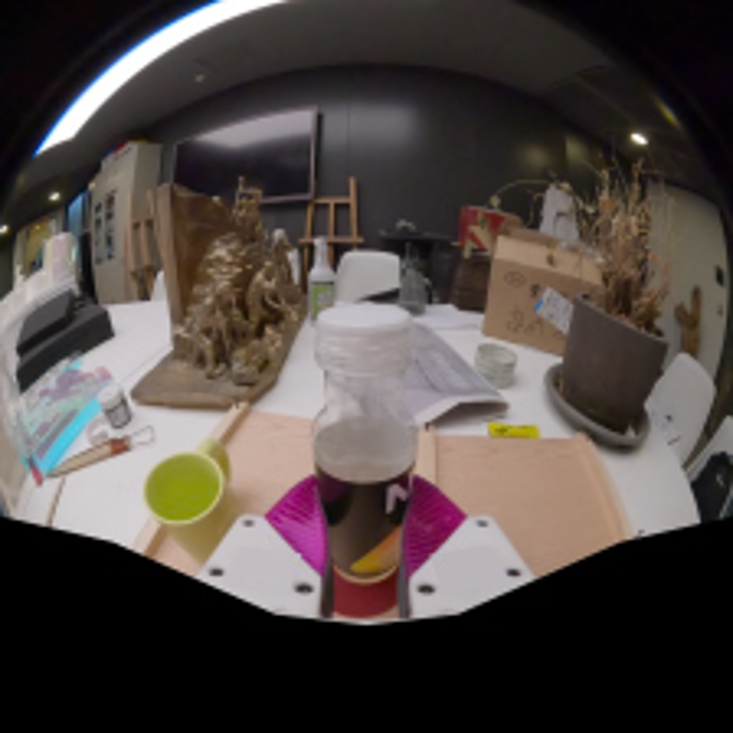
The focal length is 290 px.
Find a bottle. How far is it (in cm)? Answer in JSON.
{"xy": [364, 433], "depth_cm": 9.7}
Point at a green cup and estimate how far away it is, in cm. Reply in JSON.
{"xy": [188, 495], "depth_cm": 21.6}
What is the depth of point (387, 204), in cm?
203.6
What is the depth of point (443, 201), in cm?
198.7
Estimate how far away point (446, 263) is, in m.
2.071
